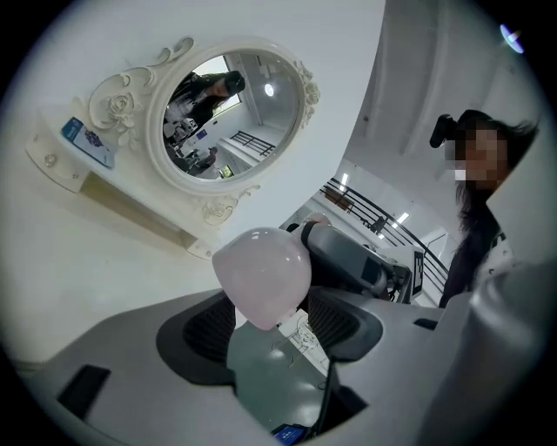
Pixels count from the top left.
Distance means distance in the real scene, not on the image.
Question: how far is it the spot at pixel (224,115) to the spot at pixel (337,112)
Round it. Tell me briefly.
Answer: roughly 6.62 m

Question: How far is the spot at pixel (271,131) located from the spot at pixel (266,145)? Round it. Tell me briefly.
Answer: Somewhere around 1.34 m.

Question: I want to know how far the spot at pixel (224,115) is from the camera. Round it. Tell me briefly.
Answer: Roughly 4.82 m from the viewpoint.

